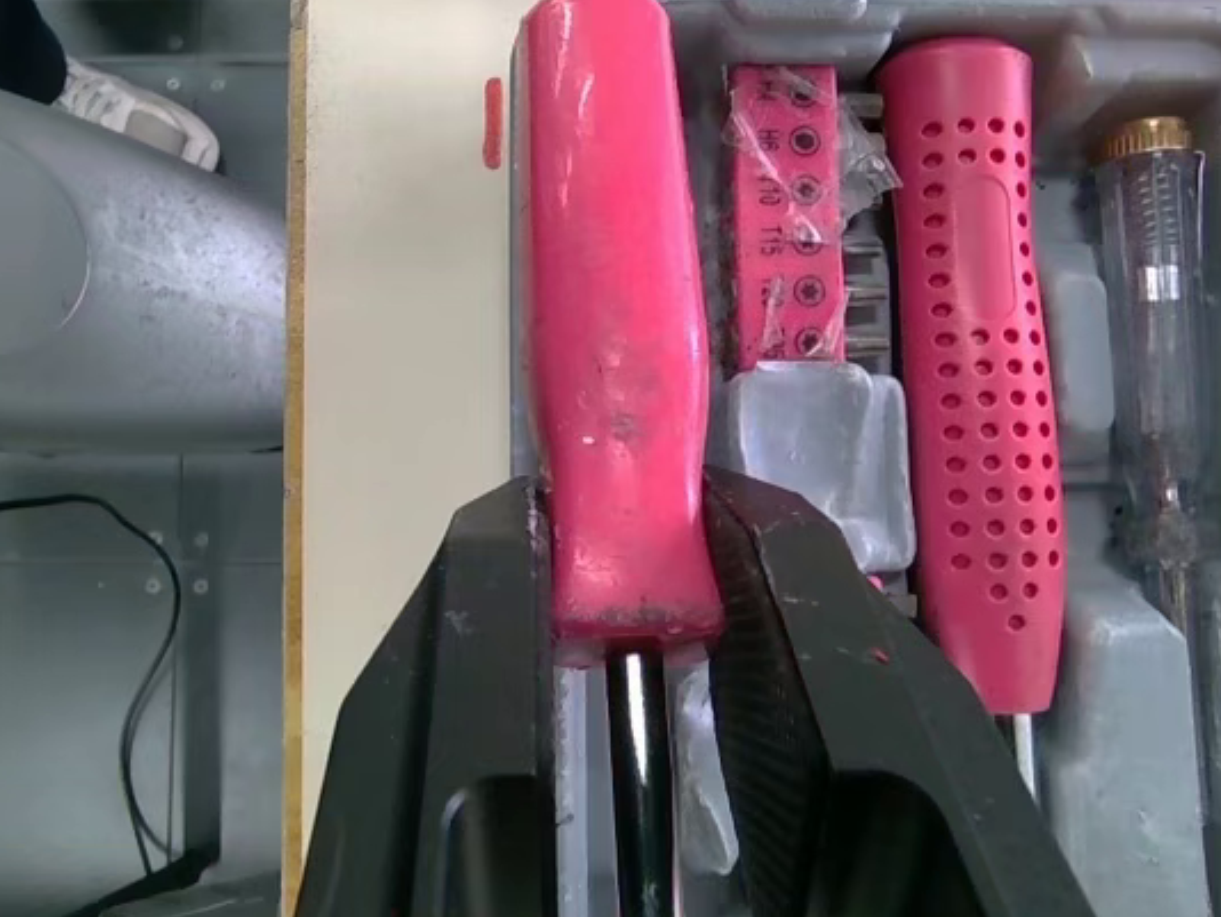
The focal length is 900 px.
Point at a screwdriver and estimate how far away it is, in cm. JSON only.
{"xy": [616, 353], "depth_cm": 9.3}
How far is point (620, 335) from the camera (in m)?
0.094
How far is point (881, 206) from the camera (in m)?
0.142
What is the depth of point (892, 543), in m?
0.133
